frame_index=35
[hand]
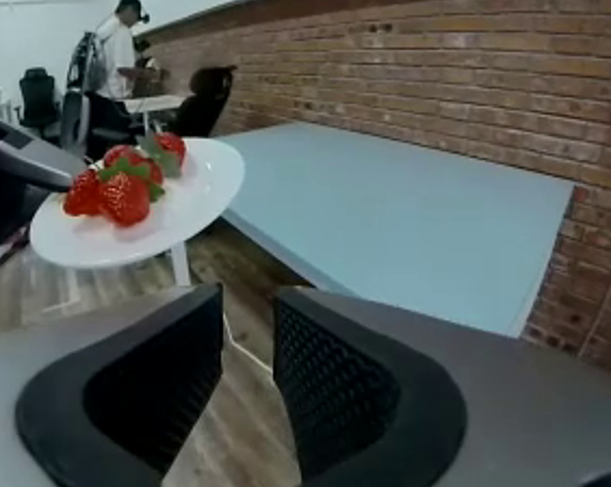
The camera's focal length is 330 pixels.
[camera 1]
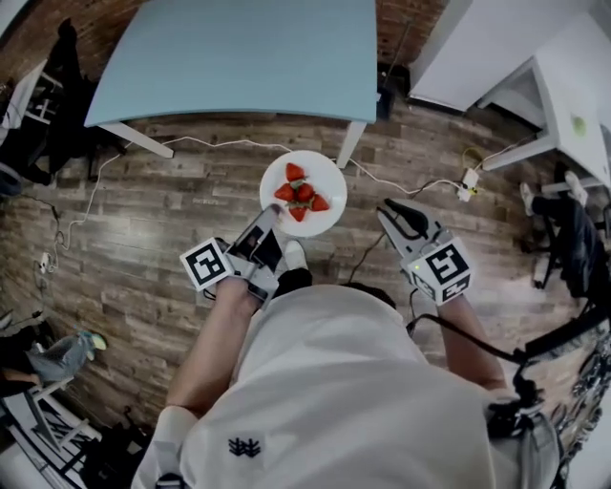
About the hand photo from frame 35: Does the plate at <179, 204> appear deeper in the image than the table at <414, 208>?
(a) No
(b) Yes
(a)

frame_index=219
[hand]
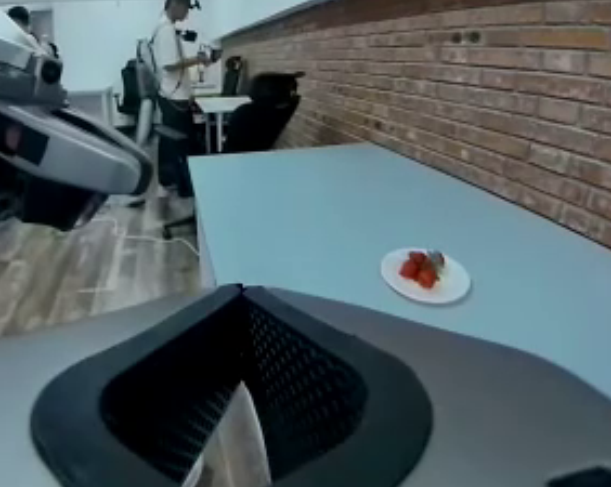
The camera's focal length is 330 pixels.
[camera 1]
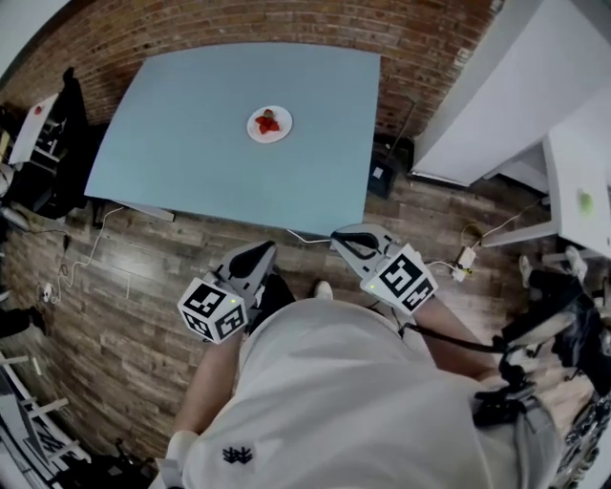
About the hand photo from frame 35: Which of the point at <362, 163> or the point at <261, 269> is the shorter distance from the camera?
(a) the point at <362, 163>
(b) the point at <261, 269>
(a)

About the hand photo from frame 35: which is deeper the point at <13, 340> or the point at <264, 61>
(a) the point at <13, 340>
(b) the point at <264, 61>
(b)

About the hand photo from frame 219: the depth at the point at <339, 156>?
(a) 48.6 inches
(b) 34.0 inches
(a)

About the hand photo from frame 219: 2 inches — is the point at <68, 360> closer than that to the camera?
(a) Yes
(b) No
(b)

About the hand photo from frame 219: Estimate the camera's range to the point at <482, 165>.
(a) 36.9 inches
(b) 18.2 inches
(a)

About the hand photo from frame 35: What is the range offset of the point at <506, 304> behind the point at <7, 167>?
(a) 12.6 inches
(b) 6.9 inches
(a)

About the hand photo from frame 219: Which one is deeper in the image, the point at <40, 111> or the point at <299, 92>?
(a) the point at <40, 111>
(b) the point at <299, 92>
(b)

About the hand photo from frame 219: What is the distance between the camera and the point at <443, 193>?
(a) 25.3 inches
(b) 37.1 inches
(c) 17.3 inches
(b)

